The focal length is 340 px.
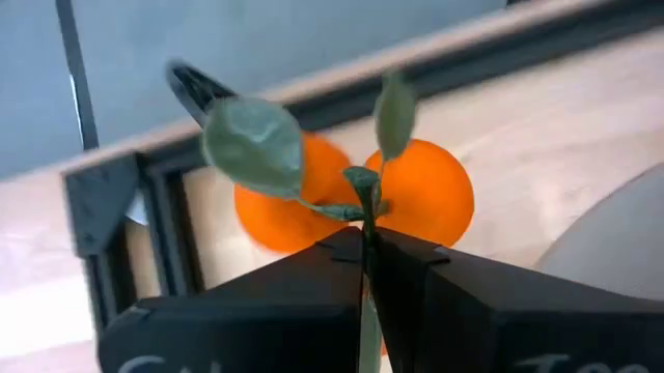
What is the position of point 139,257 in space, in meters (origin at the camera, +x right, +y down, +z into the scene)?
(-0.145, 0.050, 0.248)

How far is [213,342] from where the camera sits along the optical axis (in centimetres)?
3.8

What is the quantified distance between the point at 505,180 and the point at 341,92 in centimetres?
11.8

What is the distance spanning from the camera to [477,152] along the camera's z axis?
20.6cm

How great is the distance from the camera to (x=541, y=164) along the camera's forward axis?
198 mm

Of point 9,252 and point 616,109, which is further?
point 9,252

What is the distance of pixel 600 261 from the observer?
18.6 cm

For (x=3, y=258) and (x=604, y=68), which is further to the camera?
(x=3, y=258)

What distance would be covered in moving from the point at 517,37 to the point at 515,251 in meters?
0.131

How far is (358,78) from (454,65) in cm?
6.2

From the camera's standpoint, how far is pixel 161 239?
237mm

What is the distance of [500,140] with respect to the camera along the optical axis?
0.204 m

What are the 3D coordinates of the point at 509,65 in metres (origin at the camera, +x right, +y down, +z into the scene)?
(0.107, -0.076, 0.204)

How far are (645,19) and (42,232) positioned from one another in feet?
1.442

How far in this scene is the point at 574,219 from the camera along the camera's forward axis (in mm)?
191

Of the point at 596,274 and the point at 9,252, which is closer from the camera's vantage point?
the point at 596,274

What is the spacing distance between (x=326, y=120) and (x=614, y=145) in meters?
0.171

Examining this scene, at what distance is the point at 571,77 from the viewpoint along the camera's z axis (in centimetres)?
19.9

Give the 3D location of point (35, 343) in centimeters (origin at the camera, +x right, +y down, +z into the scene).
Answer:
(-22.5, 11.6, 25.1)

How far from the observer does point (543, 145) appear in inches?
7.82

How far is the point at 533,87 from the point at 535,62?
1.5 cm
